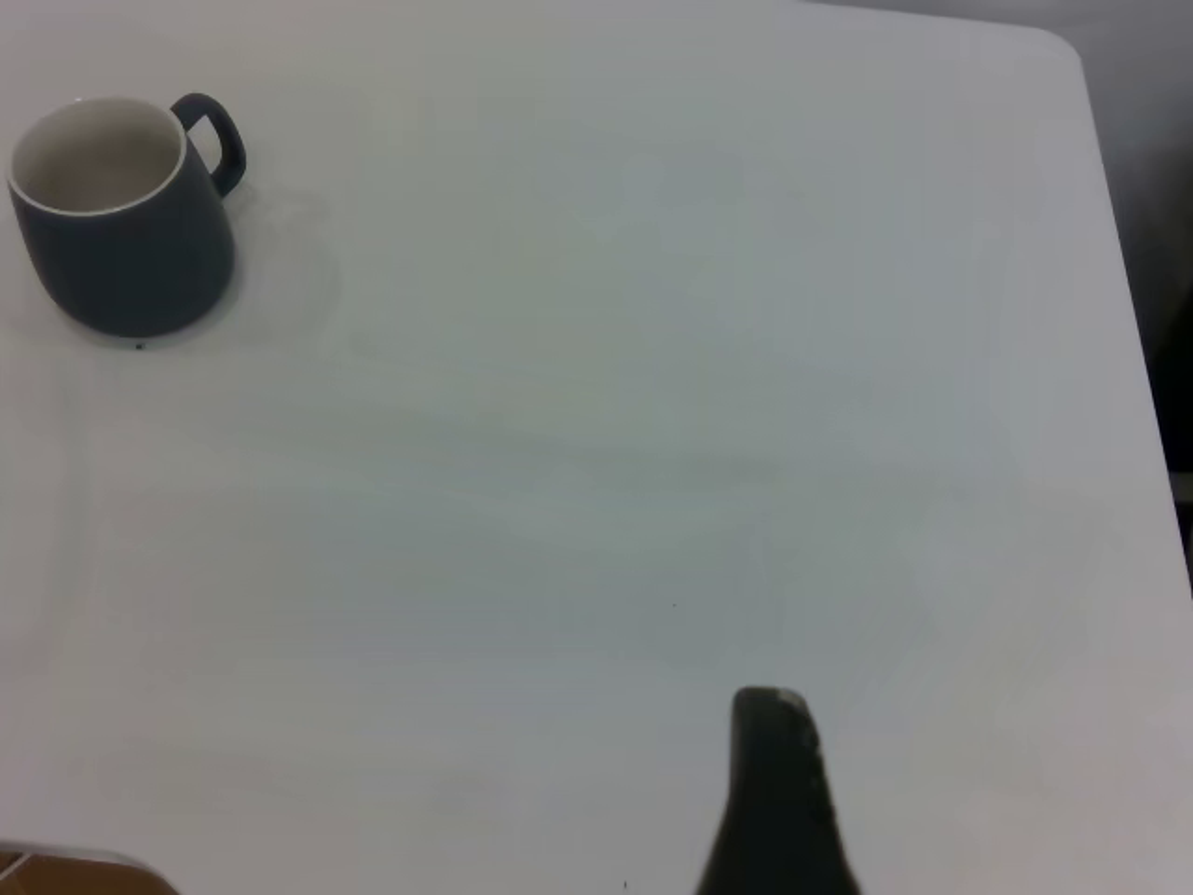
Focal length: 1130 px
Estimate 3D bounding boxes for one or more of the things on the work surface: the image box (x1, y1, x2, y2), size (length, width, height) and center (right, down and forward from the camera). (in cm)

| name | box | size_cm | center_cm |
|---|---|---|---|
| dark blue mug | [7, 93, 246, 337] | [11.7, 8.5, 9.4] | [-22.8, -12.6, 57.2] |

